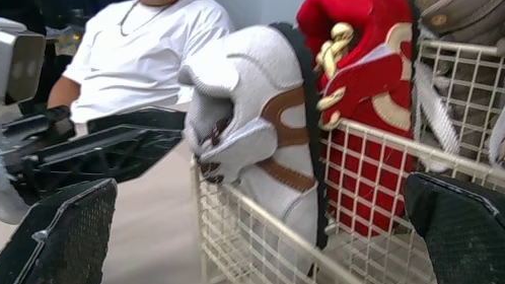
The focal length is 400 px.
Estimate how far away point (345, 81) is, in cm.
21.3
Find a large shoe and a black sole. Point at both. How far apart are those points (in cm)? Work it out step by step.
Large shoe: at (253, 134), depth: about 20.2 cm
Black sole: at (293, 36), depth: about 21.2 cm
Offset in the image plane: about 5.8 cm
Depth offset = 21.2 - 20.2 = 1.0 cm
Straight-line distance = sqrt(offset in the image plane^2 + depth offset^2) = sqrt(5.8^2 + 1.0^2) = 5.9 cm
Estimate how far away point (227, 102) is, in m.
0.213
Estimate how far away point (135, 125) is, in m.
0.213
